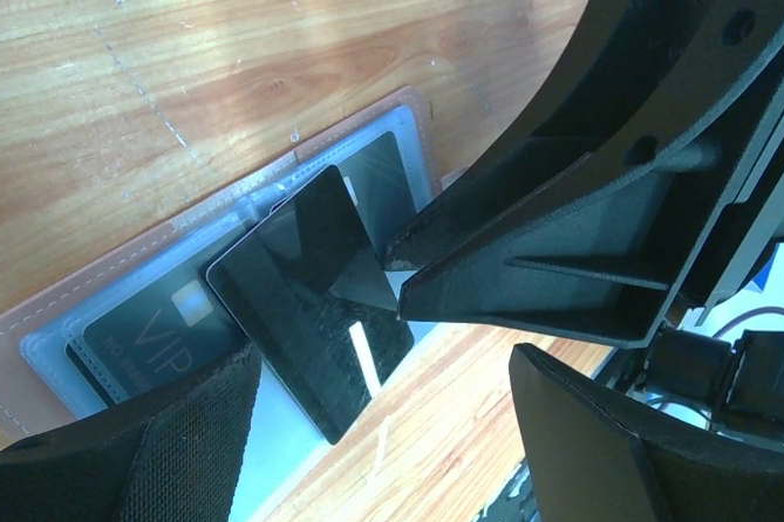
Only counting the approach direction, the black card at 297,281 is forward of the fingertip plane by 23 millimetres.
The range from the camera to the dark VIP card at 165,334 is 138 millimetres.
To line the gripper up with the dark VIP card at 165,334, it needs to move 59 millimetres left.
